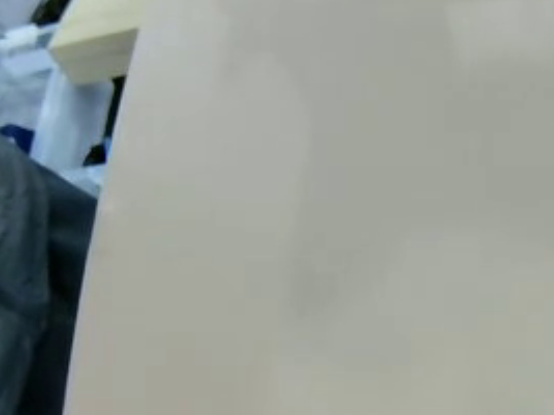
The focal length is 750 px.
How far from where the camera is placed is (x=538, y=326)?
0.400 metres

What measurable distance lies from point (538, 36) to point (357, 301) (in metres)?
0.224

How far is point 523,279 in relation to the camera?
416 millimetres

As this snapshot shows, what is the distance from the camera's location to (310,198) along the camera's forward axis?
0.483m

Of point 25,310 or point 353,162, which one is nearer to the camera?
point 353,162

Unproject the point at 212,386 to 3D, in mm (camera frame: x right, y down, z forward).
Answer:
(-41, 107, 445)

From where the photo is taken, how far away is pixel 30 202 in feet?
2.112

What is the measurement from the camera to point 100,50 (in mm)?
1656

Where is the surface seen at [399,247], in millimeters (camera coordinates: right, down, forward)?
(73, 24, 449)

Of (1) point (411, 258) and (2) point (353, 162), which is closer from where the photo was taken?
(1) point (411, 258)

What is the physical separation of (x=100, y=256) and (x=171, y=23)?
20.1 centimetres

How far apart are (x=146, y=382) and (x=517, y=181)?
262mm

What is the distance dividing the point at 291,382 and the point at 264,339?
0.033m

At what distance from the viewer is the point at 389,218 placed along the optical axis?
459 millimetres

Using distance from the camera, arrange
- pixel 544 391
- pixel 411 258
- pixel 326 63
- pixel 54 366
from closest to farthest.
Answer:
pixel 544 391 < pixel 411 258 < pixel 326 63 < pixel 54 366

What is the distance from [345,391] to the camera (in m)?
0.419

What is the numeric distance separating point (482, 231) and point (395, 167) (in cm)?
7.2

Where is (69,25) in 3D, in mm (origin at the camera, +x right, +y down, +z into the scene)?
(-490, -417, 1680)

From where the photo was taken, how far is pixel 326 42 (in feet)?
1.768

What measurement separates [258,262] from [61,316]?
29.6cm

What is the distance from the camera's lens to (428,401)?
1.317 feet

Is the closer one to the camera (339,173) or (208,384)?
(208,384)

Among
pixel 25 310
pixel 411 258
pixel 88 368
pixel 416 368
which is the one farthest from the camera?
pixel 25 310
